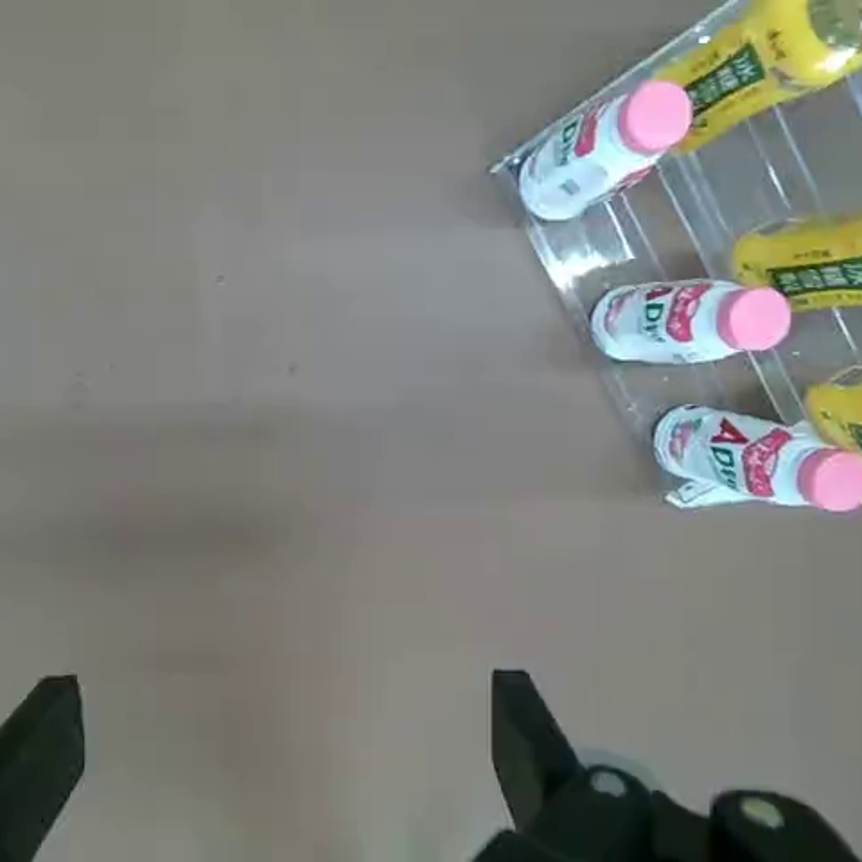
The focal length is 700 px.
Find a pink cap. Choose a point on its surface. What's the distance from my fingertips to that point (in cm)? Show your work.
Where the fingertips would meet: at (292, 677), depth ~ 15.6 cm
Pink cap: at (658, 108), depth ~ 41.4 cm
Forward = object depth - fingertip depth = 41.4 - 15.6 = 25.8 cm
Right of the fingertips ~ 20.5 cm
Down from the fingertips ~ -25.0 cm
Straight-line distance = sqrt(forward**2 + right**2 + down**2) = sqrt(25.8**2 + 20.5**2 + (-25.0)**2) = 41.4 cm
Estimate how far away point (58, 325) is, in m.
0.622
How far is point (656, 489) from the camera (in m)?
0.654
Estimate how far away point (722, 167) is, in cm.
56.2
